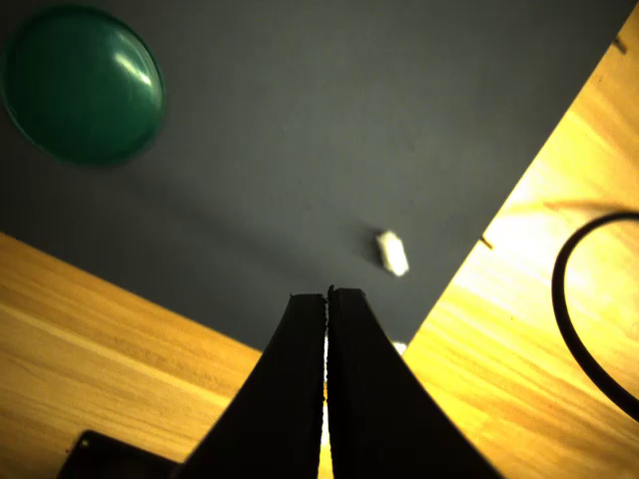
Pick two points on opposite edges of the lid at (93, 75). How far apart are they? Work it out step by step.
Actual size ≈ 7.3 cm
Endpoints: (36, 144), (131, 30)
Size in the image = √((131 - 36)² + (144 - 30)²) = 148 px
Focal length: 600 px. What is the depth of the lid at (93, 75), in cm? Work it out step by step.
Distance from the camera = focal length · actual size / size in the image = 600 · 7.3 / 148 = 29.6 cm
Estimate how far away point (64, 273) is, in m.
0.32
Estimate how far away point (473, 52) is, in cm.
34.2
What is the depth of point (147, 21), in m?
0.30
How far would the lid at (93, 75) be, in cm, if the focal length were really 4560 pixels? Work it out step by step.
Distance from the camera = focal length · actual size / size in the image = 4560 · 7.3 / 148 = 224.9 cm
